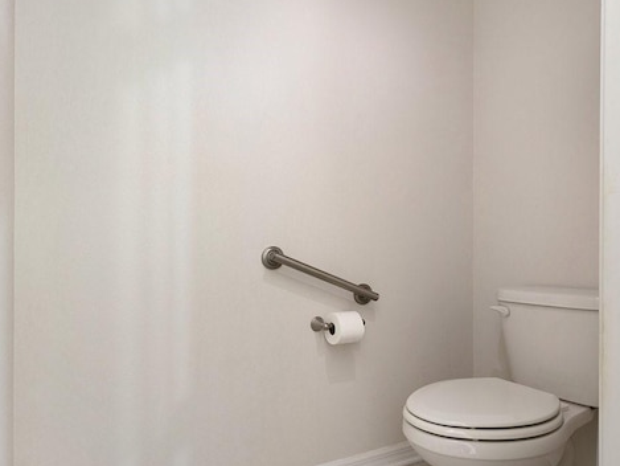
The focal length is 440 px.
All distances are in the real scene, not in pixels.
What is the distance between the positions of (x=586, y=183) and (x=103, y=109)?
161 cm

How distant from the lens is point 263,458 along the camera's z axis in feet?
4.78

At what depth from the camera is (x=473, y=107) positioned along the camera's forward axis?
6.60 feet

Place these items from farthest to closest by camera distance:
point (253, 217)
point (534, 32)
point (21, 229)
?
1. point (534, 32)
2. point (253, 217)
3. point (21, 229)

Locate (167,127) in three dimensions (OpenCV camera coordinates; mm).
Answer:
(-438, -321, 1317)

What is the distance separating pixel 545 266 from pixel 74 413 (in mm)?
1682

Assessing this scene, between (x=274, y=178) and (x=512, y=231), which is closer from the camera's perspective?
(x=274, y=178)

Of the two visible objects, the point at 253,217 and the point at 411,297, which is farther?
the point at 411,297

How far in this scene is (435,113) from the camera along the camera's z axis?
191 cm

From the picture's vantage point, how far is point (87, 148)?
121 cm

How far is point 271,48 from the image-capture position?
4.94ft

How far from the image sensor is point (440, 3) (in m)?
1.92

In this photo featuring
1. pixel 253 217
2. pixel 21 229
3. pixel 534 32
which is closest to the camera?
pixel 21 229

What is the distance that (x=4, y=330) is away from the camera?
3.25 ft

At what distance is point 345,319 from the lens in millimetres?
1516

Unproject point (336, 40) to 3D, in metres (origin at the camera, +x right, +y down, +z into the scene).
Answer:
(0.09, -0.71, 1.64)

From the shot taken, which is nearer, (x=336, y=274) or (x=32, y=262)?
(x=32, y=262)

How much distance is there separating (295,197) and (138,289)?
0.61 meters

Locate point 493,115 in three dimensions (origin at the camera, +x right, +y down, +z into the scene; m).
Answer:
(0.78, -0.50, 1.93)

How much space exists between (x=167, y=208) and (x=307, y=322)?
2.07 feet

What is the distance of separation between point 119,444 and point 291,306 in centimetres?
68

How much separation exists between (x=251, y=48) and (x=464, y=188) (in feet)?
3.62

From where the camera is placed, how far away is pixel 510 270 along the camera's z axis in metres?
1.84
